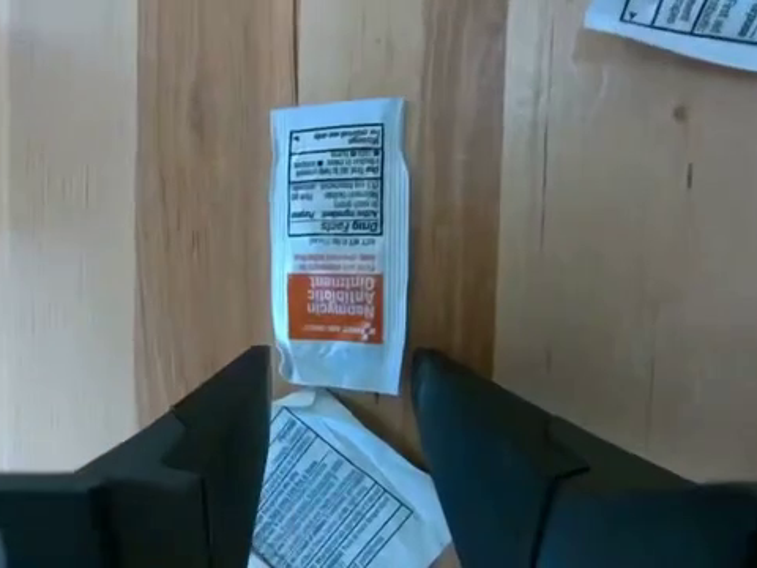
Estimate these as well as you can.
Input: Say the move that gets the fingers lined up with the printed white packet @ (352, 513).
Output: 0.1 cm right, 3.1 cm down
